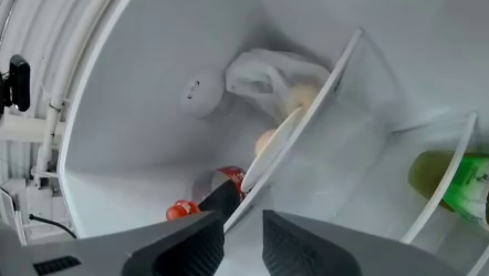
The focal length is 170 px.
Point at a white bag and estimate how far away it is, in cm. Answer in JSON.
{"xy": [280, 83], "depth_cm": 31.3}
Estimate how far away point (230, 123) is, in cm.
49.6
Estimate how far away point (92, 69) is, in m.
0.160
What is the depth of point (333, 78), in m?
0.194
